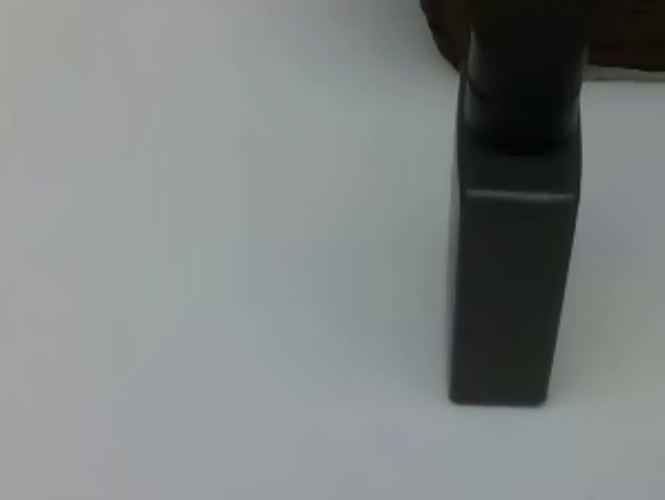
i need the depth for the surface at (94, 99)
Report lengths in centimeters. A rough figure will do. Use a full sentence.
Answer:
The surface at (94, 99) sits 55 cm from the camera.
what is distance of the surface at (396, 289) to the camera
Report lengths in centimeters. A rough figure will do. Use a full sentence.
Answer:
The camera is separated from the surface at (396, 289) by 48 cm.
How far is the surface at (72, 400) from where the picture was taken? Report lengths in centimeters. A rough figure will do. Use a full sentence.
Answer:
The image puts the surface at (72, 400) at a depth of 45 cm.
Given 22 cm, is the surface at (123, 257) nearer the camera than that? Reply YES or NO.
Answer:
NO
Depth estimate for the surface at (387, 340), please. Report lengths in centimeters. A rough figure will do. Use a full sentence.
Answer:
Looking through the camera, the surface at (387, 340) is about 47 cm away.
Give an estimate of the distance between the surface at (123, 257) and the surface at (559, 409). Report lengths in centimeters. A rough figure will do. Use a full sentence.
Answer:
Between the surface at (123, 257) and the surface at (559, 409), the distance is 17 cm.
